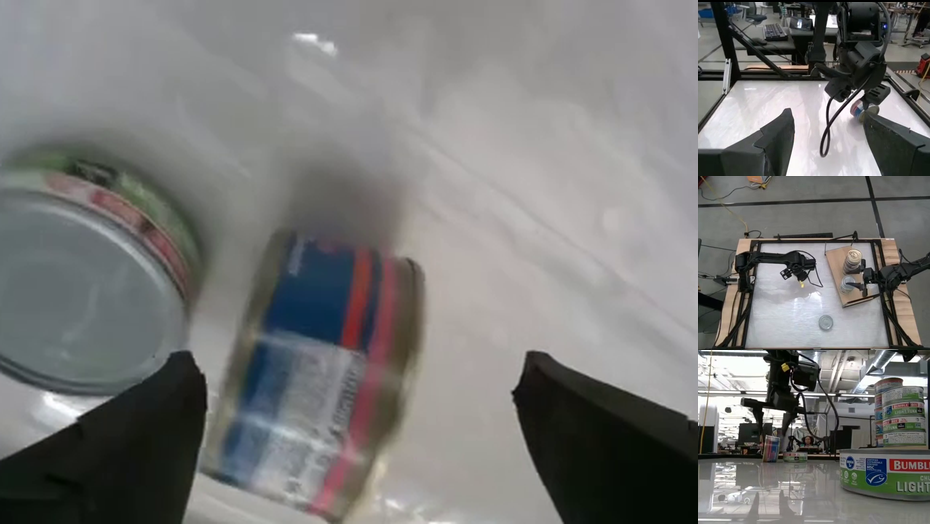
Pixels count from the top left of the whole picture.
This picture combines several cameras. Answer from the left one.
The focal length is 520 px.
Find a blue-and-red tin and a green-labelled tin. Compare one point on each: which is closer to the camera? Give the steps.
Blue-and-red tin: pixel (319, 376), depth ≈ 10.7 cm
Green-labelled tin: pixel (53, 267), depth ≈ 14.5 cm
Comparison: 10.7 < 14.5
Closer to the camera: blue-and-red tin
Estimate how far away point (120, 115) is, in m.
0.151
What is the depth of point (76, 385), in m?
0.176
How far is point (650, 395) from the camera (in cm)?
22.8
